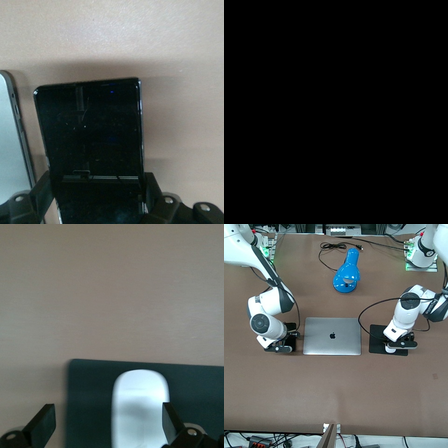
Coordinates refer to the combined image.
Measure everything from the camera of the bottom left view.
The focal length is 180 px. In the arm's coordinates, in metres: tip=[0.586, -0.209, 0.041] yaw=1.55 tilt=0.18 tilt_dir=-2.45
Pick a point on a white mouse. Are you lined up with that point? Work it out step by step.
White mouse: at (139, 406)
Going straight down, the gripper lands at: (116, 394)
Error right in the image: about 0.026 m
Error up in the image: about -0.012 m
Image right, in the arm's axes = (cos(yaw), sin(yaw)) = (cos(1.55), sin(1.55)) = (0.021, 1.000)
Image up, in the arm's axes = (-sin(yaw), cos(yaw)) = (-1.000, 0.021)
Move = error right * image right + error up * image up = 0.026 * (0.021, 1.000) + (-0.012) * (-1.000, 0.021) = (0.013, 0.026) m
Goal = tip + move = (0.586, -0.209) + (0.013, 0.026) = (0.599, -0.183) m
Length of the move = sqrt(0.013^2 + 0.026^2) = 0.029 m
Lined up (within 0.02 m)? 0.029 >= 0.02, so no
